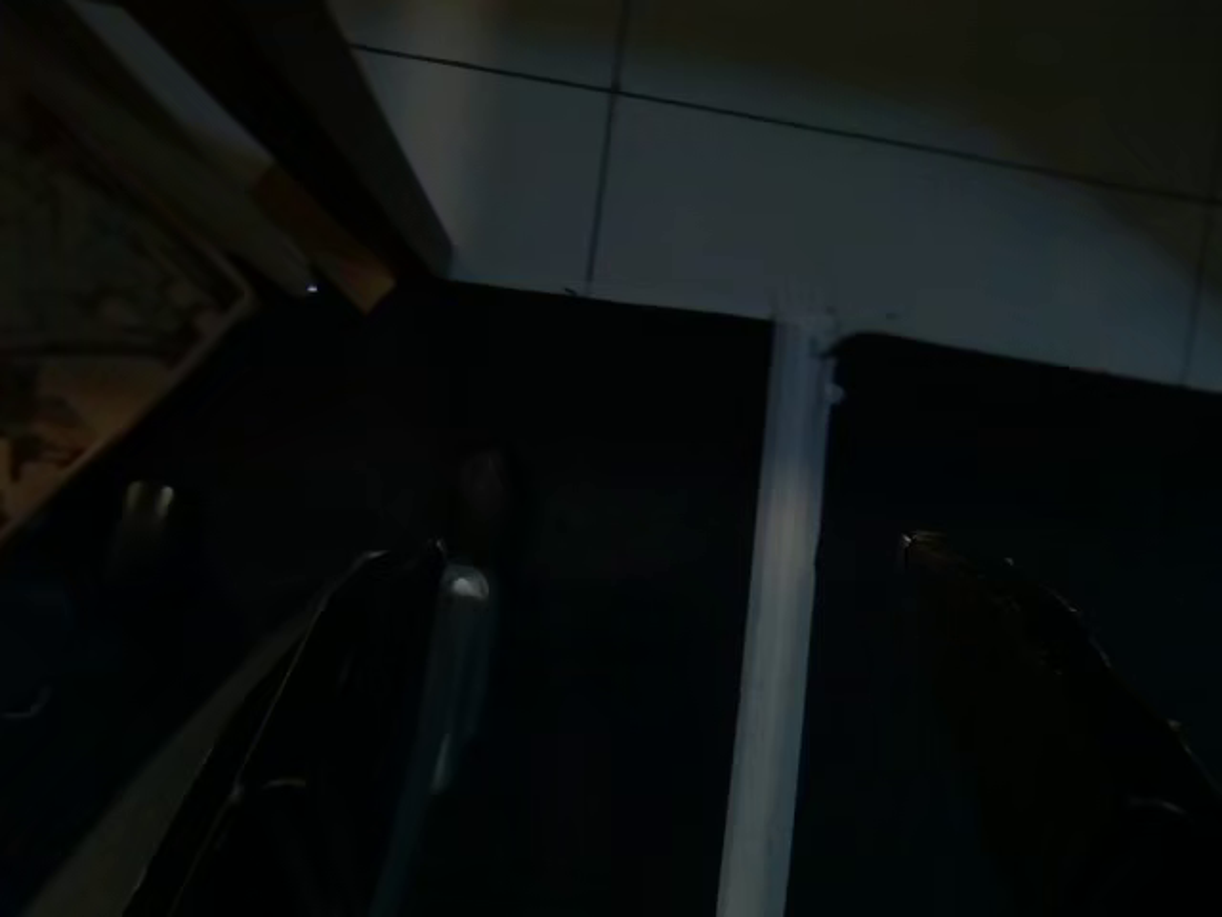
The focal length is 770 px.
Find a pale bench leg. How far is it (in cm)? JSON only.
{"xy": [768, 631], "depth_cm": 65.3}
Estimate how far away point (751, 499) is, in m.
0.66
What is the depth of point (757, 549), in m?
0.65
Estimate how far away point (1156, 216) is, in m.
0.80
